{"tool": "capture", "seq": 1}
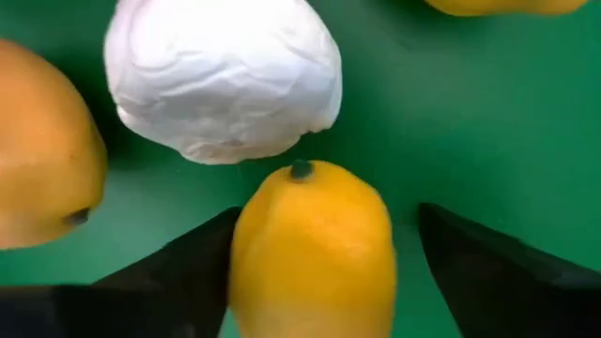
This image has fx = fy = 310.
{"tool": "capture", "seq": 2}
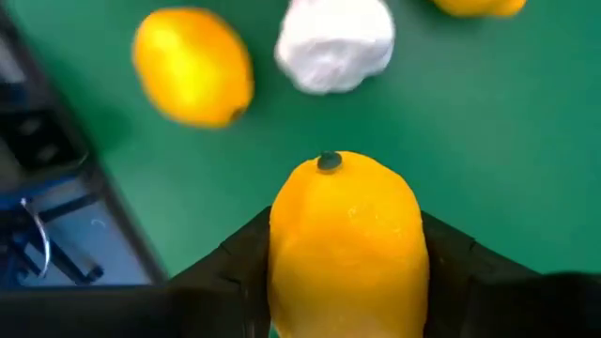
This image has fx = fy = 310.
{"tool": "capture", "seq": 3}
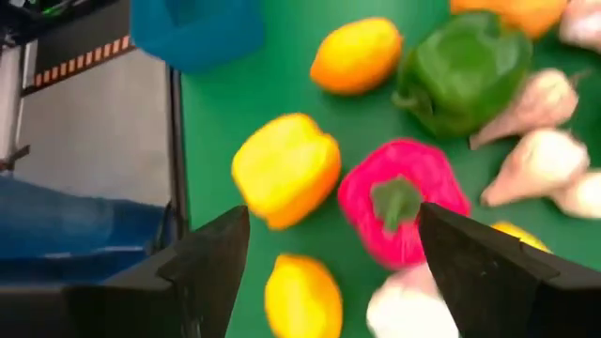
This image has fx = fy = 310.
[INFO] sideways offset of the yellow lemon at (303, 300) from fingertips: 9 millimeters to the left.
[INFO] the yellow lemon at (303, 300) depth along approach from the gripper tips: 63 millimeters.
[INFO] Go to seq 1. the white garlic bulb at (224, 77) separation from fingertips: 68 millimeters.
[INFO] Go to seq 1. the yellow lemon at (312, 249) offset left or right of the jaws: 8 millimeters to the left.
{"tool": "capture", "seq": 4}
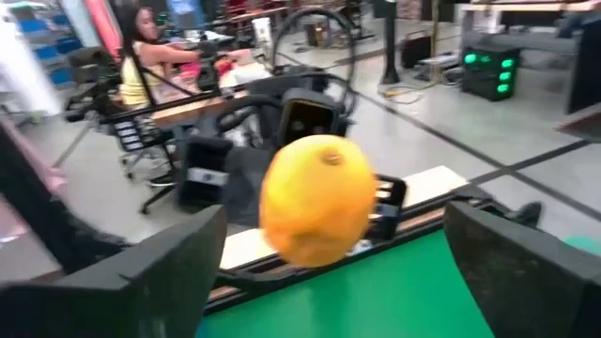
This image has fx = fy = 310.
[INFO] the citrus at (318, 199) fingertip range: 21 millimeters.
